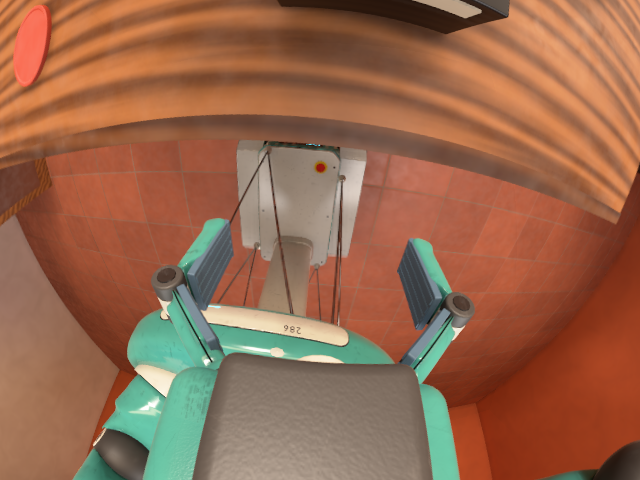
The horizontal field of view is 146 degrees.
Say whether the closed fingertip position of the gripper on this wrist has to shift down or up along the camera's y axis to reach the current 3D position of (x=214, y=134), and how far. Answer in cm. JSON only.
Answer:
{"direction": "up", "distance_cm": 10.1}

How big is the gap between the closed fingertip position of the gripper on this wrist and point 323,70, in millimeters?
146

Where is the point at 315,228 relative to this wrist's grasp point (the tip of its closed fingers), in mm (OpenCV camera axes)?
(-17, -50, 874)

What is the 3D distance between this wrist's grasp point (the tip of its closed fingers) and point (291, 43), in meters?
0.165

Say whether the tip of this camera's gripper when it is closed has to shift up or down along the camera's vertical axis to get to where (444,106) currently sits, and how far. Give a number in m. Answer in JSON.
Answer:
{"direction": "up", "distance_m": 0.122}

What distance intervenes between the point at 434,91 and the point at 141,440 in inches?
22.56

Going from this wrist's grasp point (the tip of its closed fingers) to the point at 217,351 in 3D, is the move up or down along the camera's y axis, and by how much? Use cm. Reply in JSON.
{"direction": "down", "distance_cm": 3.4}

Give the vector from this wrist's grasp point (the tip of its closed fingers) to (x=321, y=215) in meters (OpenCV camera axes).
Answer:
(0.007, -0.099, 0.838)

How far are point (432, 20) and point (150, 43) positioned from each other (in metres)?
0.244

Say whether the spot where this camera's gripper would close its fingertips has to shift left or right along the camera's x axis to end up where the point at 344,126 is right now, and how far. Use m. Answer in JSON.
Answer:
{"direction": "right", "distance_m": 0.022}

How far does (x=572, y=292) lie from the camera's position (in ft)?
5.223

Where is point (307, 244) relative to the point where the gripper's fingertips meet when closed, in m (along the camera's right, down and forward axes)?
(-0.050, 0.015, 0.881)

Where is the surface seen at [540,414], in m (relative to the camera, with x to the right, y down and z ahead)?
(3.000, 2.374, 1.844)

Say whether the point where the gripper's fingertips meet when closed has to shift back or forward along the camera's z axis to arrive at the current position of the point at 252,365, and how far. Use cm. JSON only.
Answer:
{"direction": "back", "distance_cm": 10.4}

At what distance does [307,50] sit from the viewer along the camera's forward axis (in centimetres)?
16.2

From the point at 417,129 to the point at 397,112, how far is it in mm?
24

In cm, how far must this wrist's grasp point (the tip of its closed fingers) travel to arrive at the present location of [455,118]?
17.6

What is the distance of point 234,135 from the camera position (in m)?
0.205

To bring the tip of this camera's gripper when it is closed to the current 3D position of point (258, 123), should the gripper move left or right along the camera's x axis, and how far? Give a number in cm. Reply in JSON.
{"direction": "left", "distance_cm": 5.3}

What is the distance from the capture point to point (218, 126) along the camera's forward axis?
20.0cm
